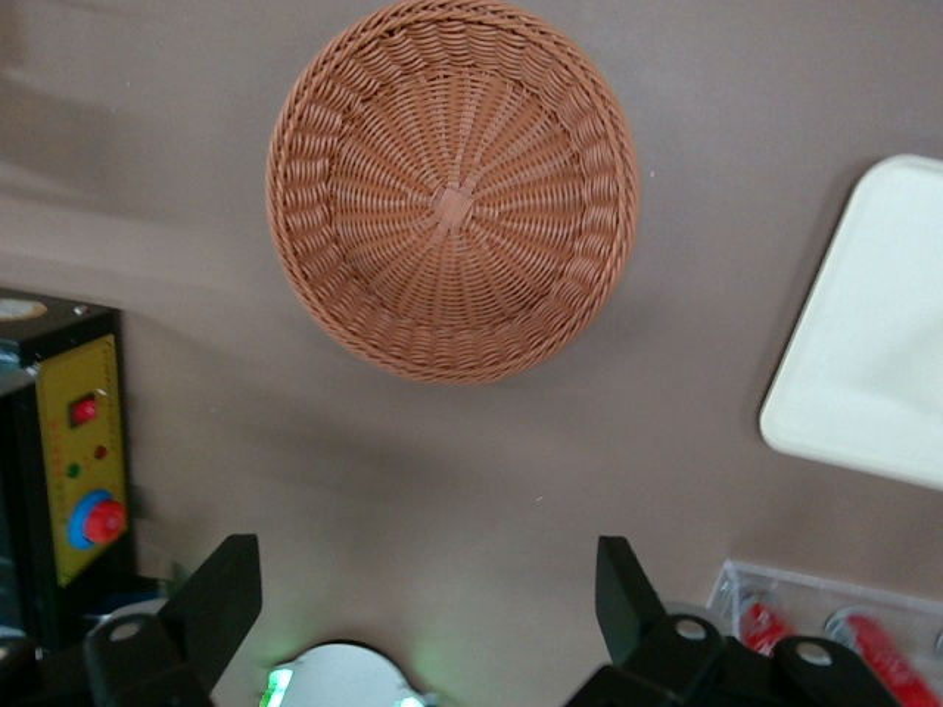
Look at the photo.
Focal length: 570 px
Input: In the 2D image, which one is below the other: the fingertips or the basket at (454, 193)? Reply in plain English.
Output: The fingertips appear below the basket at (454, 193) in the 2D image.
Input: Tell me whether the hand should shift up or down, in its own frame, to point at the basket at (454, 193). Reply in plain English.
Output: It's up in the gripper's frame.
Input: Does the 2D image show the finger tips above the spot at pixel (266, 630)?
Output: Yes.
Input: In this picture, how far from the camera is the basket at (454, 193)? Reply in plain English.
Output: Depth: 19.0 in.
